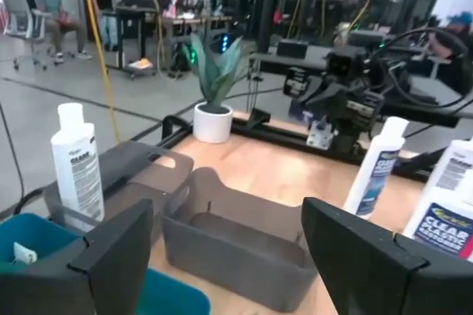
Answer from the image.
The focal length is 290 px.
Is 70 cm more than the distance from the fingertips to the small white bottle at (386,144)? -> yes
